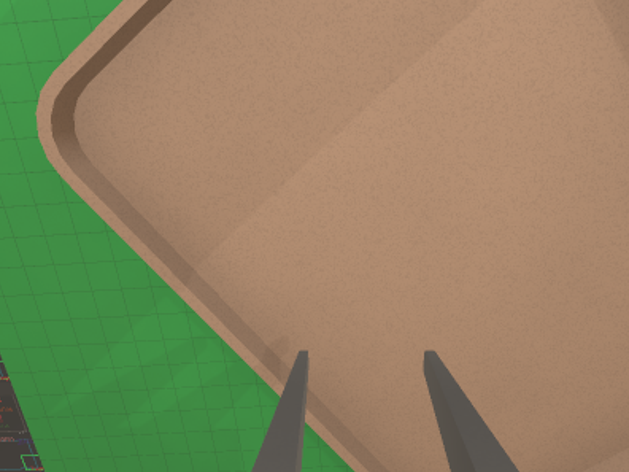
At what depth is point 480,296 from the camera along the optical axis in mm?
195

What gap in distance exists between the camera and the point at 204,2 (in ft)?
0.540

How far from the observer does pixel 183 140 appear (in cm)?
18.1

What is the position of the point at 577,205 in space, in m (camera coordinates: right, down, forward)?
(0.110, -0.013, 0.180)

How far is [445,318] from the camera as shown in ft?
0.653

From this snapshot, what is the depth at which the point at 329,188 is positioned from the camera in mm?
183

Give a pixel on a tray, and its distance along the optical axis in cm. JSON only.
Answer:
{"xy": [451, 210], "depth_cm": 18.3}

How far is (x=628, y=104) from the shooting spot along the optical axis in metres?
0.167

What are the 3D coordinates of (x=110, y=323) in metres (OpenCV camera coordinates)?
(-0.096, 0.041, 0.212)

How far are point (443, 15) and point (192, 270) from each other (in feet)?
0.469

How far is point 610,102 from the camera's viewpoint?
167 millimetres

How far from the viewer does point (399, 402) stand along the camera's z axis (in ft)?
0.704
